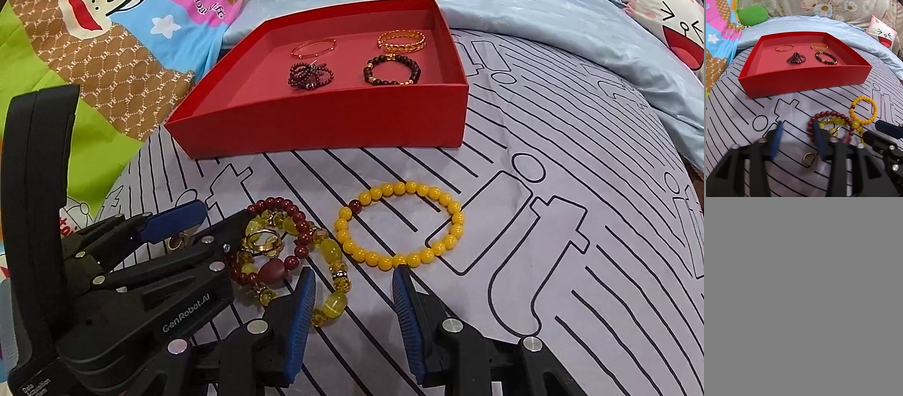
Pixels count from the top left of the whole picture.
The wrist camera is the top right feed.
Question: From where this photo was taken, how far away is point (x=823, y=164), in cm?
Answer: 9.6cm.

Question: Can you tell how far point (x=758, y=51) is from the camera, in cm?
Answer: 21.3cm.

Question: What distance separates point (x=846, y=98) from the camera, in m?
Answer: 0.158m.

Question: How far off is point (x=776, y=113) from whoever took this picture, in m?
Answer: 0.135m.

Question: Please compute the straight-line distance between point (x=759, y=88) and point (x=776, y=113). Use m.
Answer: 0.047m.

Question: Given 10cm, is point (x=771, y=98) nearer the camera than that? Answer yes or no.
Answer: No.

